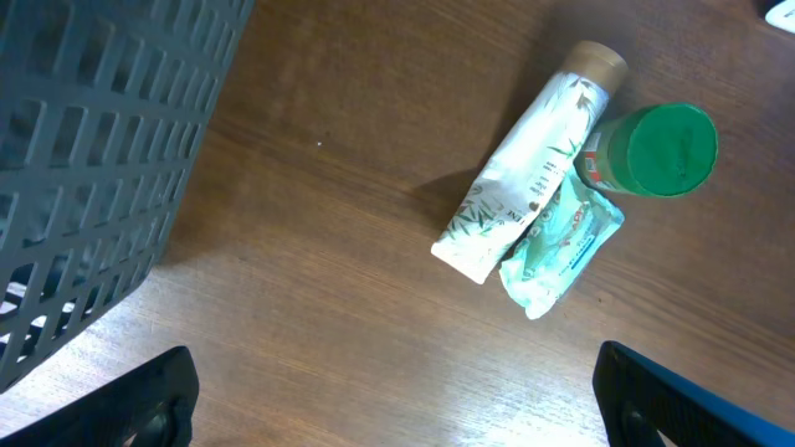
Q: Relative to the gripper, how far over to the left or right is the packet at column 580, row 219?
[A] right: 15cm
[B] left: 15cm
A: A
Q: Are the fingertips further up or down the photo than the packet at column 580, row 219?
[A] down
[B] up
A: A
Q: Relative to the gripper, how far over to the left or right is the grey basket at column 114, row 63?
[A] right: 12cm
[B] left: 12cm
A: B
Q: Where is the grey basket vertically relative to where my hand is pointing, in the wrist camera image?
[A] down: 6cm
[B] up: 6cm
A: B
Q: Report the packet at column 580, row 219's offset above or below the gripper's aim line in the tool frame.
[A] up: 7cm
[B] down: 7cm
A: B
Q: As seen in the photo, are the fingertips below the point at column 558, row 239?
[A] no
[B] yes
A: B
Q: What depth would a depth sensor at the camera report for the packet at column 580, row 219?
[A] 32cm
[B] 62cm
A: A
